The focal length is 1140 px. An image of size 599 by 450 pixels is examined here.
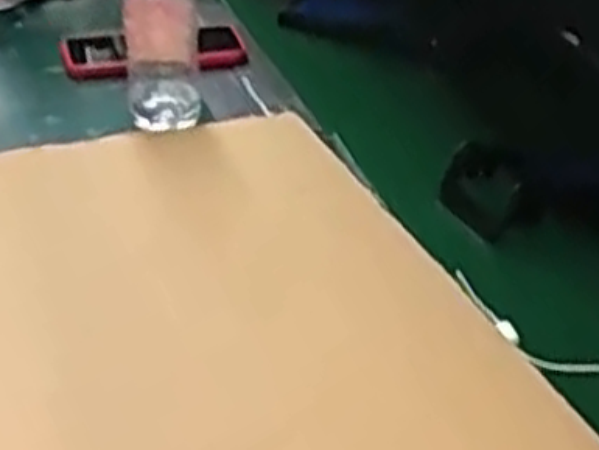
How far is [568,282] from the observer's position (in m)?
0.890

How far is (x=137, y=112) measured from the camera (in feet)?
3.014

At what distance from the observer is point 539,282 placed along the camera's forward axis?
885 mm

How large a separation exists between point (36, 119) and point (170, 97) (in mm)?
103

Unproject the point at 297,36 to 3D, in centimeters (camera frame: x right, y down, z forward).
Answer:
(-0.1, -20.1, 122.2)

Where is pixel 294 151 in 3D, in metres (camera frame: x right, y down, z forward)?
(-0.003, -0.053, 0.827)

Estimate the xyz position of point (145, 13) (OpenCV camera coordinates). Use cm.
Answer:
(-11.5, -16.0, 88.0)

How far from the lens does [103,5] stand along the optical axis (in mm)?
1059

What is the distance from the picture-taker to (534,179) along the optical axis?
35.61 inches

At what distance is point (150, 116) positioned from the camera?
924mm

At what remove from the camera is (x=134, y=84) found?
924 millimetres

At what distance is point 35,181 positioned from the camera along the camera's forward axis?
2.746 ft

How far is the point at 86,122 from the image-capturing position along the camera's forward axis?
2.985ft

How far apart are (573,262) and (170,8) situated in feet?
1.205
